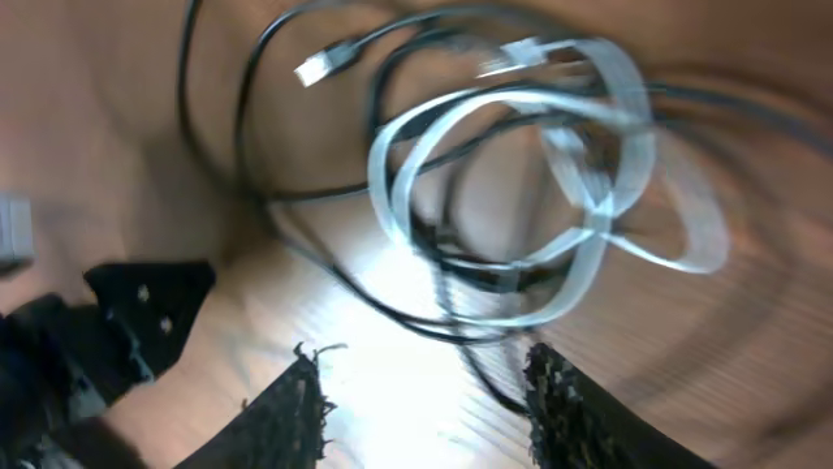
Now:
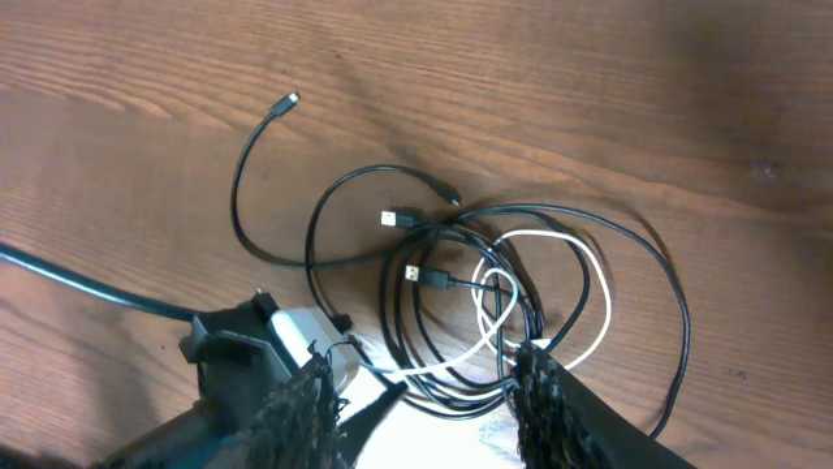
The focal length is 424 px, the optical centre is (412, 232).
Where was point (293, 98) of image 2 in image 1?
out of view
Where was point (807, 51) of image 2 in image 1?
out of view
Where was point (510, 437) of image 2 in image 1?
on the gripper
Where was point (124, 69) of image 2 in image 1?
out of view
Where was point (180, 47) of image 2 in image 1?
out of view
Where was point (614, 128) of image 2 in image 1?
out of view
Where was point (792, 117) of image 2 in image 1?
out of view
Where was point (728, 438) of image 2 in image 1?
out of view
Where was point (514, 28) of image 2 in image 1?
out of view
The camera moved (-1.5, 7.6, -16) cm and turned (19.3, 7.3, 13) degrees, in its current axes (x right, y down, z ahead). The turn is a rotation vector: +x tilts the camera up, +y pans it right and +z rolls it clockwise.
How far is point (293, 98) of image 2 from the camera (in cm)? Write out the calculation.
In image 1: out of view, so can't triangulate
Depth ≈ 41.9 cm
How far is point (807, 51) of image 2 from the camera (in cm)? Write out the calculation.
In image 1: out of view, so can't triangulate
Depth ≈ 34.4 cm
